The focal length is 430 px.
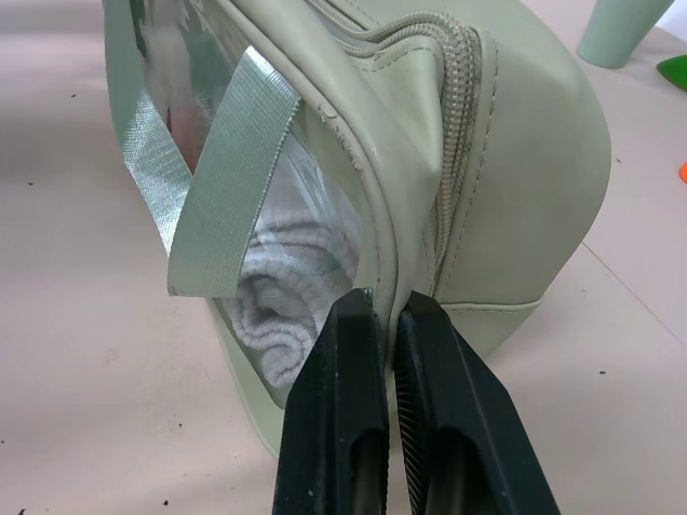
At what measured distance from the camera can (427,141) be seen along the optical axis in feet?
0.277

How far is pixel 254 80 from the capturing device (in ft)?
0.284

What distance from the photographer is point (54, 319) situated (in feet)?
0.642

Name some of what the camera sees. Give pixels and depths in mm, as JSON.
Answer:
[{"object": "rolled white cloth", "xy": [283, 313], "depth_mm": 163}, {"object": "zipper", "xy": [460, 138], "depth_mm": 93}, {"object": "green strap", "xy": [224, 183], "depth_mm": 100}]

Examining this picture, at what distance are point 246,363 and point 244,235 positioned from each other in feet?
0.326

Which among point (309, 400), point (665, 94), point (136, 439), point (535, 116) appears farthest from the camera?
point (665, 94)

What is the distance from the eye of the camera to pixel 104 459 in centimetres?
16.3

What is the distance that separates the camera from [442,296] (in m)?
0.125

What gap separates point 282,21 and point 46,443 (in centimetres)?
17.7

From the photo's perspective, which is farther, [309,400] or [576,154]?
[576,154]

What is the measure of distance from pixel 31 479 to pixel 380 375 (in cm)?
16.4

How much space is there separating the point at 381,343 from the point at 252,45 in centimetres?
6.6

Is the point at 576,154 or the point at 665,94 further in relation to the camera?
the point at 665,94

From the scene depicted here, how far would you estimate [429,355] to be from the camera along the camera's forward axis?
0.069m

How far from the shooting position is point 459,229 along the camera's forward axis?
10.8 cm

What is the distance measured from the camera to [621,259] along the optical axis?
10.57 inches

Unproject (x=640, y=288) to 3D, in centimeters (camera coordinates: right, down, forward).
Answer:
(17.8, 1.9, 25.5)

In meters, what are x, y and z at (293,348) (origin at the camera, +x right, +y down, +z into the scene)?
(-0.019, 0.034, 0.162)
